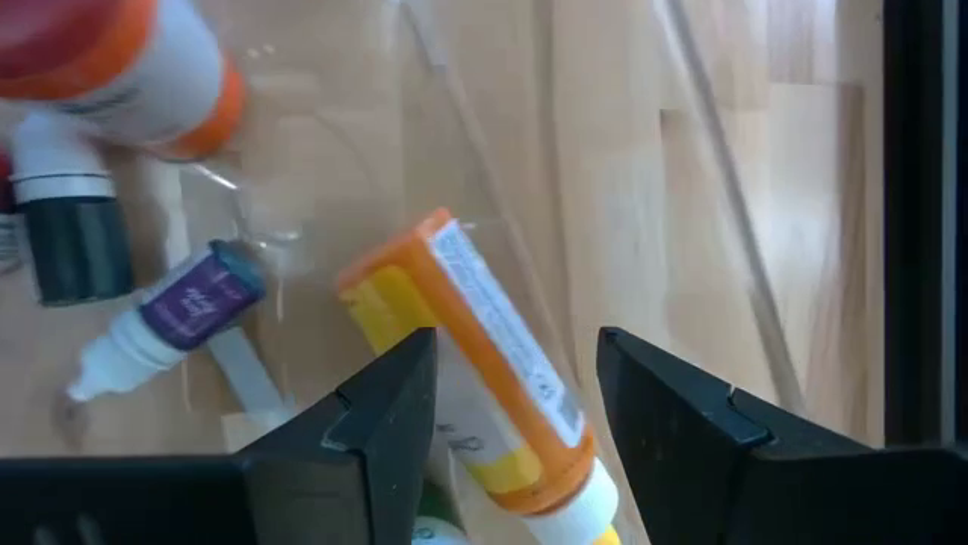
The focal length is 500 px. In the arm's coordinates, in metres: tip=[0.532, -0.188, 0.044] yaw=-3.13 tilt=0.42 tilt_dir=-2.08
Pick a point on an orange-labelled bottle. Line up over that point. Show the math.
Orange-labelled bottle: pixel (483, 377)
Where the gripper would land: (516, 348)
Offset right in the image: about -0.009 m
Offset up in the image: about -0.007 m
Image right, in the arm's axes = (cos(yaw), sin(yaw)) = (cos(-3.13), sin(-3.13)) = (-1.000, -0.012)
Image up, in the arm's axes = (-sin(yaw), cos(yaw)) = (0.012, -1.000)
Move = offset right * image right + offset up * image up = -0.009 * (-1.000, -0.012) + (-0.007) * (0.012, -1.000) = (0.009, 0.007) m
New position = tip + move = (0.532, -0.188) + (0.009, 0.007) = (0.541, -0.181) m
Length of the move = sqrt(0.009^2 + 0.007^2) = 0.011 m
Lined up to begin with (within 0.02 m)? 0.011 < 0.02, so yes
